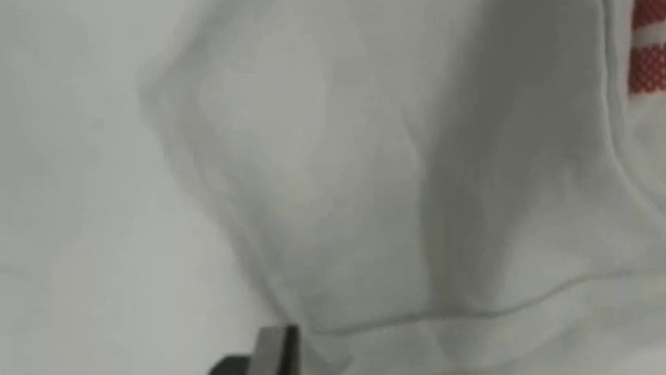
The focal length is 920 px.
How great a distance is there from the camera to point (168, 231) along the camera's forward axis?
1.006ft

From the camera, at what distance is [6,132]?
0.983 feet

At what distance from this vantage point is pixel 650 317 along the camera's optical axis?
0.986 ft

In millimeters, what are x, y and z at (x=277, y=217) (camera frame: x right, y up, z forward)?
(-18, -10, 299)

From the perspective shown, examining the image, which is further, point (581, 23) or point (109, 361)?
point (109, 361)

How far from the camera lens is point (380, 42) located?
27.3 cm

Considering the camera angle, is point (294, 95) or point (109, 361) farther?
point (109, 361)

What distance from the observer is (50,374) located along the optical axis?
33.3 centimetres

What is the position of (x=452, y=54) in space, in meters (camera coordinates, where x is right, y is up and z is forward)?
(0.035, 0.039, 0.273)

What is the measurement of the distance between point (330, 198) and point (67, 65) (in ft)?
0.295

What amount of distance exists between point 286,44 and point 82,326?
126 millimetres

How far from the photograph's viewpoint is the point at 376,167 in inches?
11.37

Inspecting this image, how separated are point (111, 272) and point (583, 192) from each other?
0.159 m

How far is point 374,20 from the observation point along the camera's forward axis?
0.888 ft

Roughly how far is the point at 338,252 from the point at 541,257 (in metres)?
0.066

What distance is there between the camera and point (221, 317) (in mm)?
317

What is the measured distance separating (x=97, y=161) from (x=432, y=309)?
0.119 metres

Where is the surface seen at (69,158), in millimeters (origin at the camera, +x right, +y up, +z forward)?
(-84, 9, 300)

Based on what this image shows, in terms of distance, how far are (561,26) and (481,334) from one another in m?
0.105

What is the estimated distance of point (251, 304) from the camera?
1.029ft
